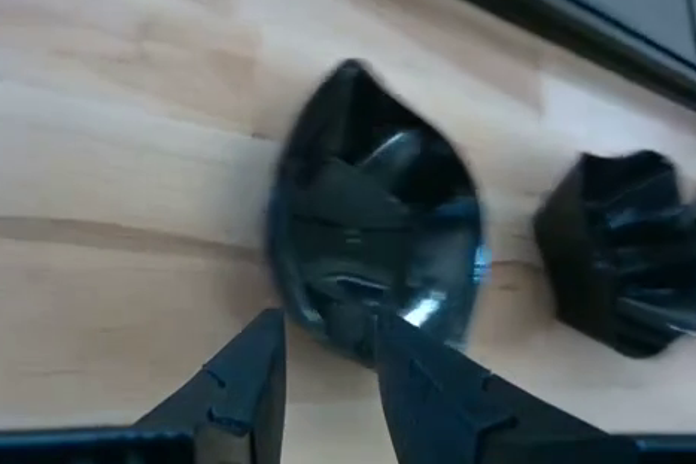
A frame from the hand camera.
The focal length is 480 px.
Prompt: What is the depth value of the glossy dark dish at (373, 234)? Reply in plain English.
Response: The glossy dark dish at (373, 234) has a depth from the camera of 159 mm.

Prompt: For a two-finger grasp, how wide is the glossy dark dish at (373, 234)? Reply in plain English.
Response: A grasp on the glossy dark dish at (373, 234) requires a jaw opening of about 82 mm.

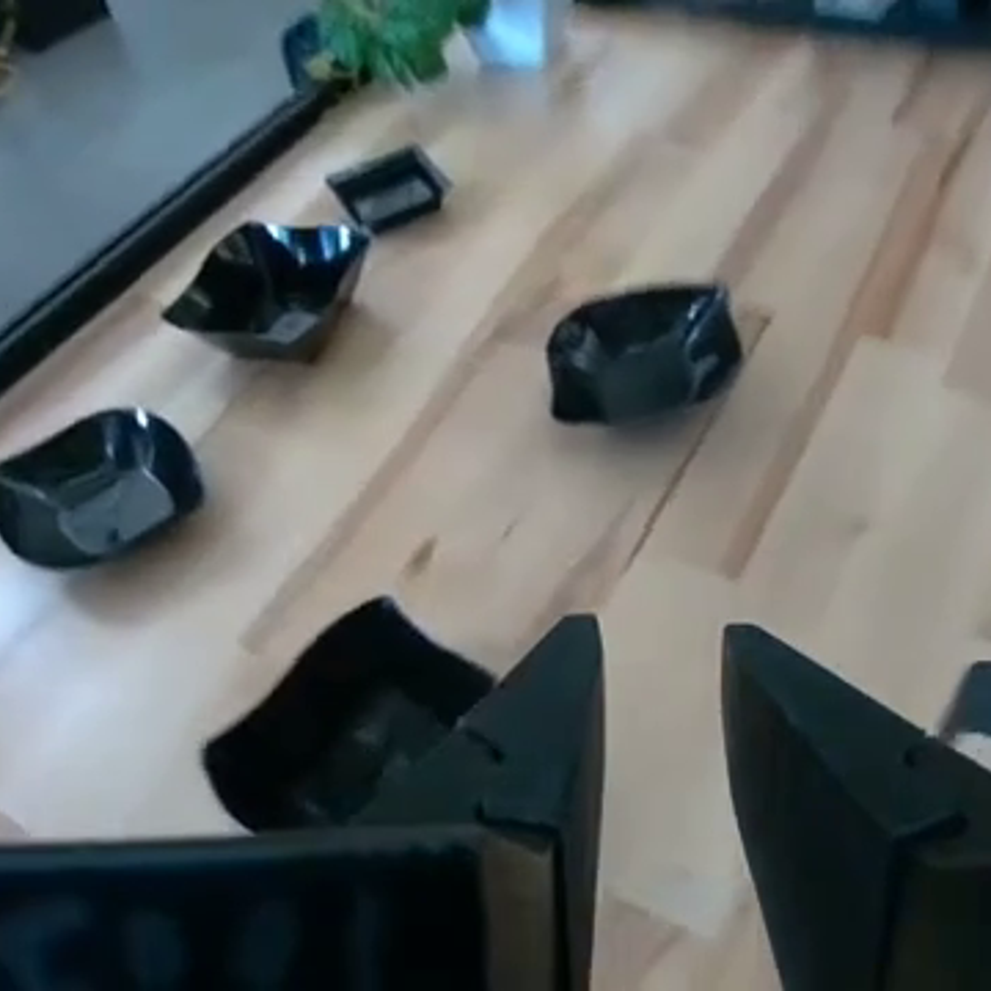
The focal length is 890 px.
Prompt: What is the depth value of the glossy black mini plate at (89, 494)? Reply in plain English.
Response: The glossy black mini plate at (89, 494) has a depth from the camera of 398 mm.

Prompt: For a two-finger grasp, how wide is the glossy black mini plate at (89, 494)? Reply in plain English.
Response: A grasp on the glossy black mini plate at (89, 494) requires a jaw opening of about 87 mm.

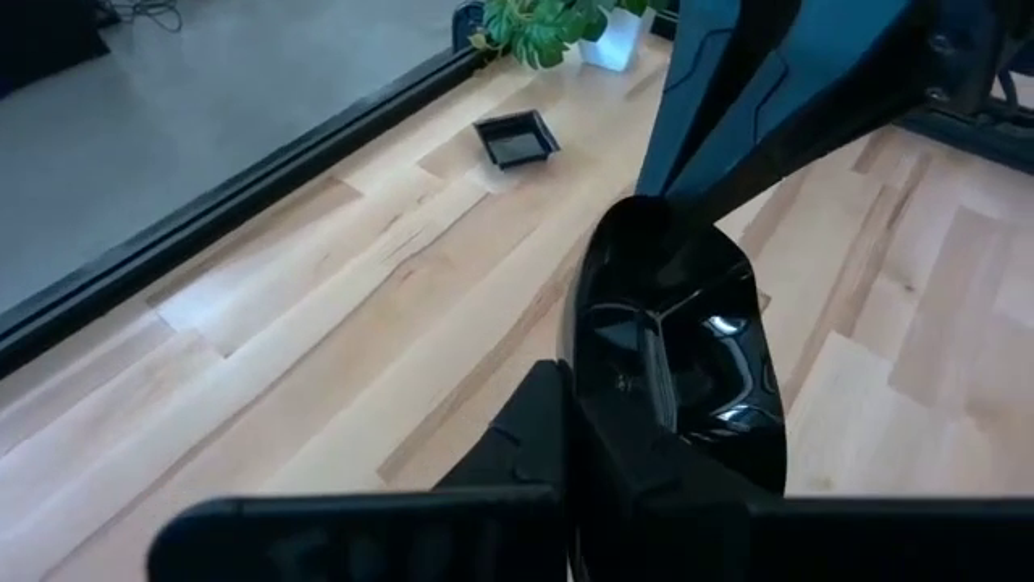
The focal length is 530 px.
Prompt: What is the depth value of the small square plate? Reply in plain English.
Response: The small square plate has a depth from the camera of 471 mm.

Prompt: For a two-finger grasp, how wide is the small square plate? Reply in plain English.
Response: A grasp on the small square plate requires a jaw opening of about 61 mm.

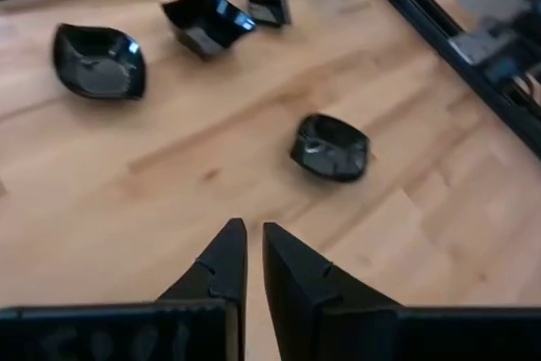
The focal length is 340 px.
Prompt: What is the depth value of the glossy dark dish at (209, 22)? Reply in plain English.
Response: The glossy dark dish at (209, 22) has a depth from the camera of 416 mm.

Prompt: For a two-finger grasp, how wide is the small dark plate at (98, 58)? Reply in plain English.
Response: A grasp on the small dark plate at (98, 58) requires a jaw opening of about 83 mm.

